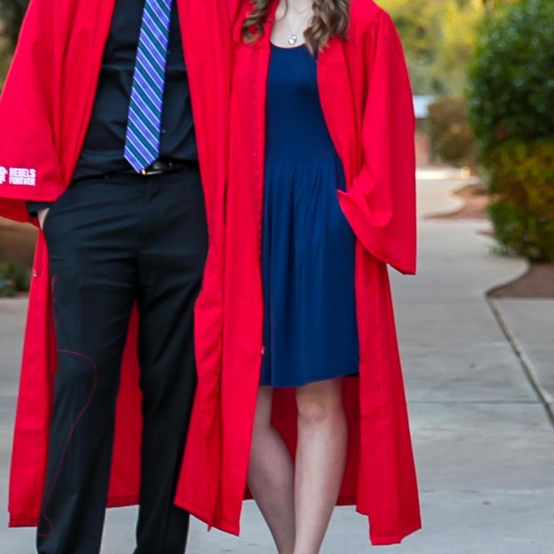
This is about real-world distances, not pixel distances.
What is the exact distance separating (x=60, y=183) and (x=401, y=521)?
1.20 meters

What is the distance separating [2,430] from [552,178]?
803 centimetres

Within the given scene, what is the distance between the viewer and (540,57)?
46.3ft

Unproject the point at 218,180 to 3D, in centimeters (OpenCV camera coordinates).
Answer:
(-14, -24, 413)

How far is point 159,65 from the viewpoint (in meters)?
4.13

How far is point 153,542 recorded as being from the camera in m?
4.33

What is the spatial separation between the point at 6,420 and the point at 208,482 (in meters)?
3.32

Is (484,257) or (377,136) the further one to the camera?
(484,257)

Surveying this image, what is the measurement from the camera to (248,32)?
165 inches

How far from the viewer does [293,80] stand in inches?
164

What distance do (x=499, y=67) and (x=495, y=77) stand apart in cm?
9

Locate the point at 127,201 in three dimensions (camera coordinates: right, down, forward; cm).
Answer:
(-37, -19, 415)

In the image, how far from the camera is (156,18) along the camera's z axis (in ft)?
13.6

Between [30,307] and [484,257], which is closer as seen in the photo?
[30,307]

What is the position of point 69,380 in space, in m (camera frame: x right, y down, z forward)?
(-0.51, 0.26, 4.18)

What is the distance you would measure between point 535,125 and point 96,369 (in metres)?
10.7

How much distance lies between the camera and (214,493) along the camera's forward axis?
4229 mm

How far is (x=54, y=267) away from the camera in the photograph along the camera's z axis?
421 centimetres

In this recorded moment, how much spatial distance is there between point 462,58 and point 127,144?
103 feet

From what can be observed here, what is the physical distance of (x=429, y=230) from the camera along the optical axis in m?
17.8

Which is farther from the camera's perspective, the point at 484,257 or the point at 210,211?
the point at 484,257
